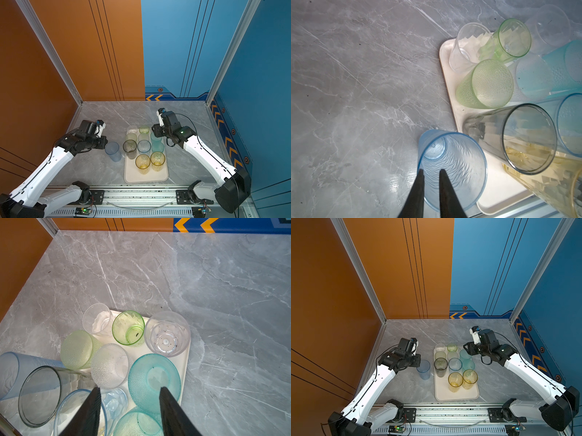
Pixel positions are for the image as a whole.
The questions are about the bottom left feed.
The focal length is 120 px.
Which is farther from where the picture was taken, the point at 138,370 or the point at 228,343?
the point at 228,343

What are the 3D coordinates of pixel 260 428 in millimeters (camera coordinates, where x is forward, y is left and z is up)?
(254, -205, -172)

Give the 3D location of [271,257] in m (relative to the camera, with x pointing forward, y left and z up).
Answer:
(0.350, -0.321, 0.169)

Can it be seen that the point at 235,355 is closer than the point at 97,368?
No

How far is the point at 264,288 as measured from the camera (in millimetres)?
329

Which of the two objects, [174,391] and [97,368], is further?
[97,368]

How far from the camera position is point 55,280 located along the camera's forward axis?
0.455 metres

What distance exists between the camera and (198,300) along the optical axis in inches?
13.55

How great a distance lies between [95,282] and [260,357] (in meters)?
0.489

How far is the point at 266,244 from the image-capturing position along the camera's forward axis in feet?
1.193

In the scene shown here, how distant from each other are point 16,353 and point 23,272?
0.506m

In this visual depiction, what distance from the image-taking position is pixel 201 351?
0.999ft

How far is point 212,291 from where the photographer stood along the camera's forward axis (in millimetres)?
345

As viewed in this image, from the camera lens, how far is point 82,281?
0.431 m

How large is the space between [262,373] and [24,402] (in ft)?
1.459

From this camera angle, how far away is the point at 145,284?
1.258 ft

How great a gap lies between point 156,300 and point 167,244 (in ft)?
0.670

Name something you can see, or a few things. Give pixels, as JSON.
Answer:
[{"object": "teal glass", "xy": [154, 369]}]
